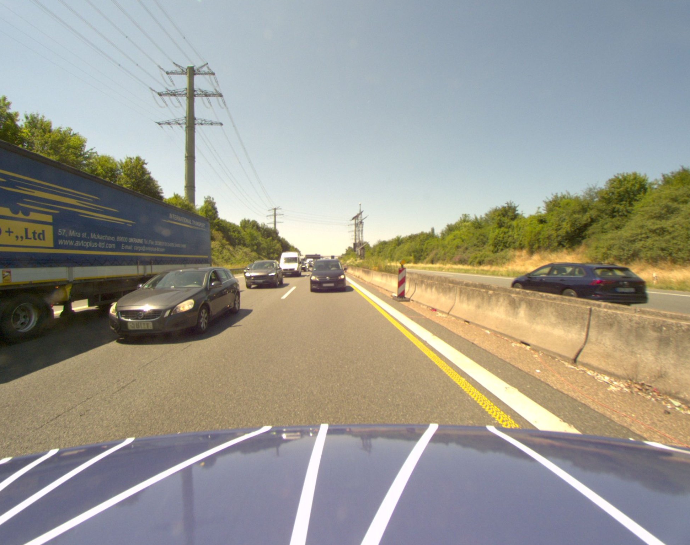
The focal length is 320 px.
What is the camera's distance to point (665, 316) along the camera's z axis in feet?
25.7

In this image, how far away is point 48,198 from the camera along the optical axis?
687cm

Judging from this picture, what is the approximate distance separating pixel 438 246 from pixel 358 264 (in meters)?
53.3

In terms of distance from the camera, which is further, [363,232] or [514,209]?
[514,209]

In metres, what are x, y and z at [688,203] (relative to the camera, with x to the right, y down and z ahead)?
(26.36, -5.37, 26.66)

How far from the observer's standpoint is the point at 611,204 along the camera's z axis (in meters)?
33.3

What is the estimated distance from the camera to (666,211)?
28.0m

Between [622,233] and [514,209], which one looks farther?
[514,209]

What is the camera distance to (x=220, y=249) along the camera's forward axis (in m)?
54.8

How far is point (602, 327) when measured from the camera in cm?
451

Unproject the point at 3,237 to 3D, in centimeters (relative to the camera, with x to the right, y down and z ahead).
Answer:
(-666, -68, 584)

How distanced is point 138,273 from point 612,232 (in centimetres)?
3702

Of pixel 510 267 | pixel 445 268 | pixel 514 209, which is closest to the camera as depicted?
pixel 510 267

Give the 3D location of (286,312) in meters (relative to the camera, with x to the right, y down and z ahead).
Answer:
(-1.96, 1.28, 10.46)

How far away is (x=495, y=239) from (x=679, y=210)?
2425 cm

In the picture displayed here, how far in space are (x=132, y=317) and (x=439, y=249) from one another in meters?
73.7

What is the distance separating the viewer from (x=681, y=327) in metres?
4.31

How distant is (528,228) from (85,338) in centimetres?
5045

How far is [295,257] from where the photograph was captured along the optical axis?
32707 mm

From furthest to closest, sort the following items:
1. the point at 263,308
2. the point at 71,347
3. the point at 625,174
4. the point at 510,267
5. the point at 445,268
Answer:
the point at 445,268, the point at 510,267, the point at 625,174, the point at 263,308, the point at 71,347

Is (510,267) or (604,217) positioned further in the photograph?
(510,267)

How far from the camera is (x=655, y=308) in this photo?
8146mm

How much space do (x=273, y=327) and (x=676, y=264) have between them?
31.3 metres
